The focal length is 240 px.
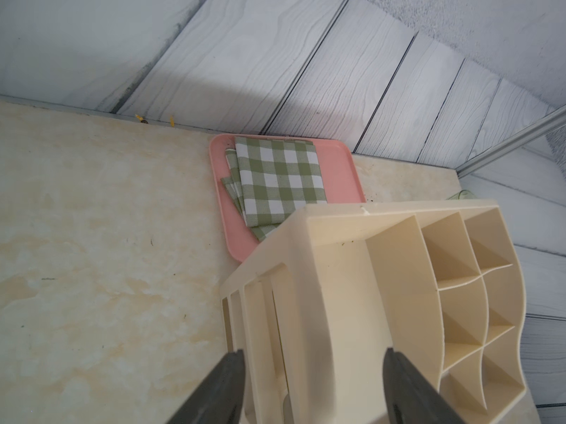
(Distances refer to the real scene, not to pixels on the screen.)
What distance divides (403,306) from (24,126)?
1.559ft

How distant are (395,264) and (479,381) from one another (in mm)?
104

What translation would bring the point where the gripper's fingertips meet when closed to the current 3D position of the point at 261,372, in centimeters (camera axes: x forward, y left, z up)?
(9.6, 2.6, -6.6)

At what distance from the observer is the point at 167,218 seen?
0.36 m

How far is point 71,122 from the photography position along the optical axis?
360mm

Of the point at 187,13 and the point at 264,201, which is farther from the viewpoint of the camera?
the point at 264,201

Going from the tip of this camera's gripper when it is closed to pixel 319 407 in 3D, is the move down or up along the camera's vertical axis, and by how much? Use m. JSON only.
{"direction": "down", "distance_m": 0.024}

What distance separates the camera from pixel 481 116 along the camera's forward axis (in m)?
0.51

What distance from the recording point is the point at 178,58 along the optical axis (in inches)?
13.12

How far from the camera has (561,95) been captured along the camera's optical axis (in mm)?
487

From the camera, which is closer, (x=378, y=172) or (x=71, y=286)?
(x=71, y=286)

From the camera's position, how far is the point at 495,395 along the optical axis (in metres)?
0.17

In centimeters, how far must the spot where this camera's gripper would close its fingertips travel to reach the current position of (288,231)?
5.2

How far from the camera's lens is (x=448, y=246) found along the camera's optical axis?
177mm

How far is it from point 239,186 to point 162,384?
0.881ft

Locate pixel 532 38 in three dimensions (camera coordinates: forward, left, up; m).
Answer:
(0.358, -0.405, 0.264)

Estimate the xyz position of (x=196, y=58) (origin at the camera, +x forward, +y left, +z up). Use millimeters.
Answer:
(336, 111, 188)

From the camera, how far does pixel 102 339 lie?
29.2cm

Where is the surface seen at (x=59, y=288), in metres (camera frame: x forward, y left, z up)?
(0.296, 0.253, -0.083)

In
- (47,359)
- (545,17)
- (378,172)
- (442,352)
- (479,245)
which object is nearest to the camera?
(442,352)

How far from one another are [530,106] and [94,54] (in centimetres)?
82.2

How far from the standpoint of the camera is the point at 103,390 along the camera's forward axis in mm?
278

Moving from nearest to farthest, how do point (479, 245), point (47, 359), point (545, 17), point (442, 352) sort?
point (442, 352), point (479, 245), point (47, 359), point (545, 17)

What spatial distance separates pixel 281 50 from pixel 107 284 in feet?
1.18

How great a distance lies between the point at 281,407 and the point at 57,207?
340 mm

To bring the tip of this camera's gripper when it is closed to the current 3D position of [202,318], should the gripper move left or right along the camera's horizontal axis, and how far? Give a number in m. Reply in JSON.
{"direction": "left", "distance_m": 0.119}

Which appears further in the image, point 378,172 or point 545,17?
point 378,172
